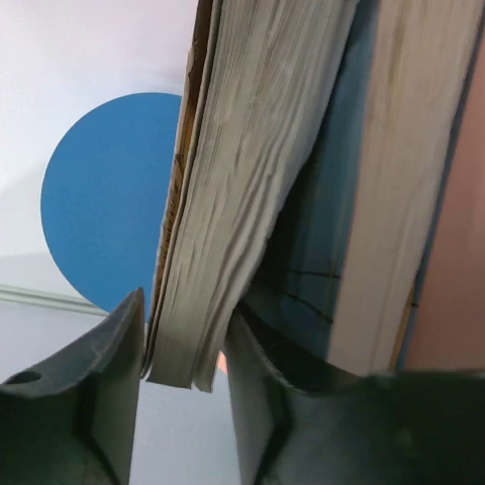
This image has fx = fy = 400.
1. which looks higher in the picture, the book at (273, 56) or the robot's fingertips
the book at (273, 56)
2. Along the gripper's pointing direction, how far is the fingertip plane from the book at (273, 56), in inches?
1.3 inches
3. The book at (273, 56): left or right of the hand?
right
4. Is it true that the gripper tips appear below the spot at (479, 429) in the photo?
no
